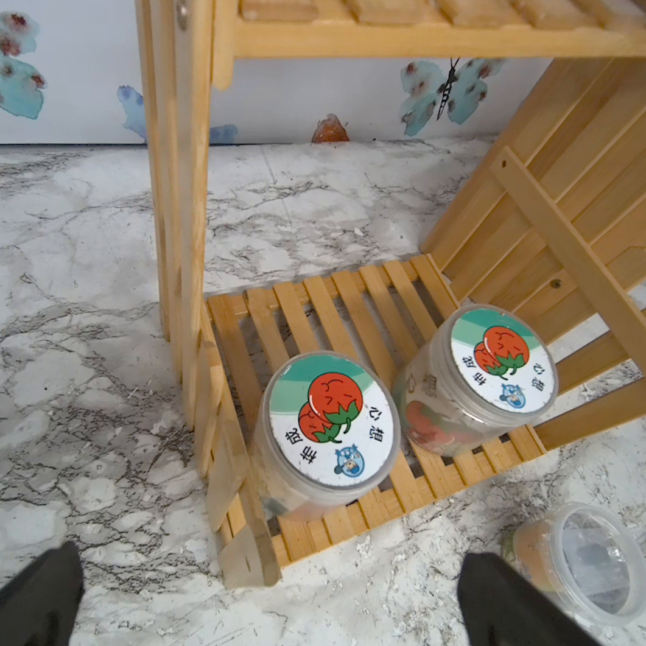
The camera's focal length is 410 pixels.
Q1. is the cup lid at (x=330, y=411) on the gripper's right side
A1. yes

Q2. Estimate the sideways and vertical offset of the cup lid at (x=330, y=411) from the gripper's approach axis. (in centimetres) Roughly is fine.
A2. To center the cup lid at (x=330, y=411) on the tool axis, the gripper moves 4 cm to the right and 5 cm down.

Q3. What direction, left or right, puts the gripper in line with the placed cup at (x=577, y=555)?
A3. For the placed cup at (x=577, y=555), it's right.

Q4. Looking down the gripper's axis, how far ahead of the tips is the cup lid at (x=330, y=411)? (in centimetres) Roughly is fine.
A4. About 13 cm, forward only.

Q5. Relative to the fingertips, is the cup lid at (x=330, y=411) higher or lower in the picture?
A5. The cup lid at (x=330, y=411) is higher in the picture.

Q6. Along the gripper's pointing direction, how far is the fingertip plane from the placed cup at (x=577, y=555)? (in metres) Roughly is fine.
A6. Approximately 0.12 m.

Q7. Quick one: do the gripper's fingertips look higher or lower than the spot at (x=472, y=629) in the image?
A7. The gripper's fingertips are higher in the image.

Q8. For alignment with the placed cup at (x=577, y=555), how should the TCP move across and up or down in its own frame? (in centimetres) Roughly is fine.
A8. You'd move 21 cm to the right and 16 cm down.

